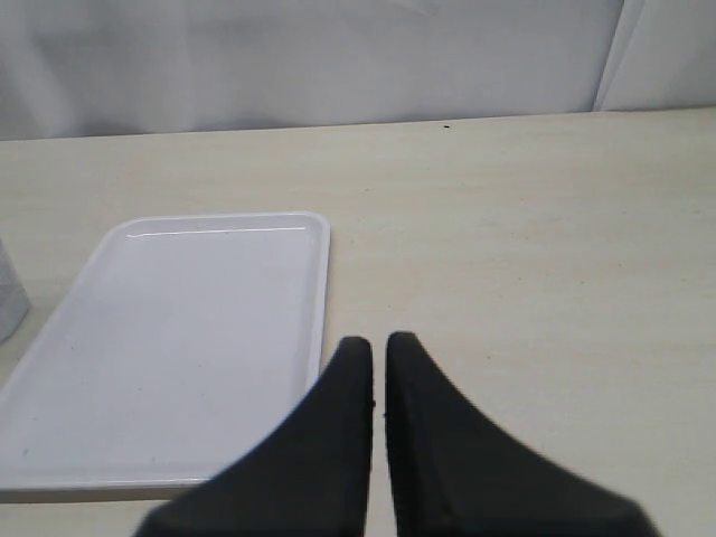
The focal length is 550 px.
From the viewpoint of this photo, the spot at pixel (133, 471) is 31 centimeters away.
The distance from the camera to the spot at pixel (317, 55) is 65 centimeters.
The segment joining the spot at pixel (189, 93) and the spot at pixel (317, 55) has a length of 17 centimeters.
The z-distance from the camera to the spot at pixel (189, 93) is 68 centimeters.
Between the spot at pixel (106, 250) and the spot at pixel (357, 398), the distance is 45 centimeters.
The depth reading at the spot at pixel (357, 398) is 9 centimeters.
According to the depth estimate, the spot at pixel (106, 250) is 48 centimeters from the camera.
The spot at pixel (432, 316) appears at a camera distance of 40 centimeters.
